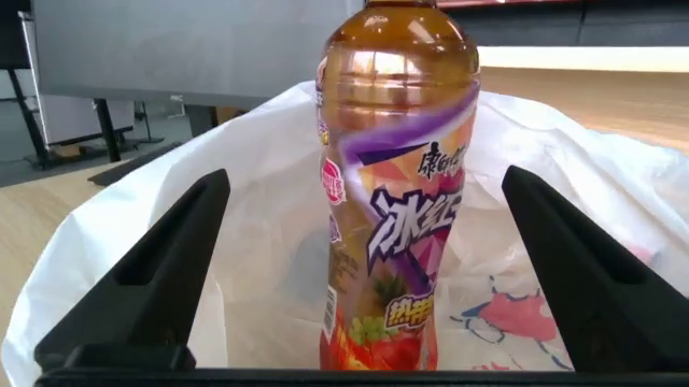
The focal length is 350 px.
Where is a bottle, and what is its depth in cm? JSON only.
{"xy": [398, 84], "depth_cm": 11.6}
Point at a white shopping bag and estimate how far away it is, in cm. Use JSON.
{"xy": [620, 176], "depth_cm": 21.1}
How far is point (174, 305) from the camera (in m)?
0.079
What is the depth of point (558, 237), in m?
0.091
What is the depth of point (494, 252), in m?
0.276
